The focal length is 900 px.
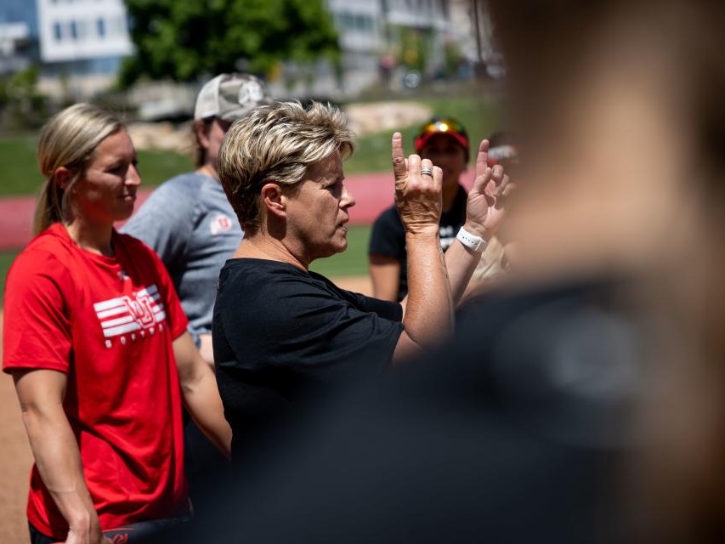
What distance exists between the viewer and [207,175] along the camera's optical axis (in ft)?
12.4

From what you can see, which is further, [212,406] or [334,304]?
[212,406]

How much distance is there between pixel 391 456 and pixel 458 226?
360 centimetres

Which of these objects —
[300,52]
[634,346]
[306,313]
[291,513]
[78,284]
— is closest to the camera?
[634,346]

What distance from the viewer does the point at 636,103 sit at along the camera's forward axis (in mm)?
609

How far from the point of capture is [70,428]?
278cm

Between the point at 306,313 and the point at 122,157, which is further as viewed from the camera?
the point at 122,157

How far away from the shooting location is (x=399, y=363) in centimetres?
94

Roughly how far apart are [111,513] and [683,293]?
2676 millimetres

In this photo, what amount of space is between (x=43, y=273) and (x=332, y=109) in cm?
107

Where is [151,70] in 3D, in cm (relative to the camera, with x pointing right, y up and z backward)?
(-1216, 1165, -5197)

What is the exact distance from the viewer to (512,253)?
0.95 meters

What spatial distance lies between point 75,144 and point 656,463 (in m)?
2.82

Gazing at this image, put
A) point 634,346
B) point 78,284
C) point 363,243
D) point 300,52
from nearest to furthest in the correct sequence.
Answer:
point 634,346
point 78,284
point 363,243
point 300,52

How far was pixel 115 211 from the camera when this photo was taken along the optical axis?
321cm

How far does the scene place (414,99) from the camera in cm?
3997

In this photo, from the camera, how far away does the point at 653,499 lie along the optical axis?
66 cm

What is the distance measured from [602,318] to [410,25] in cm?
49

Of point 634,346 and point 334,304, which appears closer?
point 634,346

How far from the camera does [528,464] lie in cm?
70

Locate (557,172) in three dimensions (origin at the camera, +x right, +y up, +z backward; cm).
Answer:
(14, 7, -65)

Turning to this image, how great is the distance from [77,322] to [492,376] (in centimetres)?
238

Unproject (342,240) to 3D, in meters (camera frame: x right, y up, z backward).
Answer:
(-0.06, 0.09, -2.54)
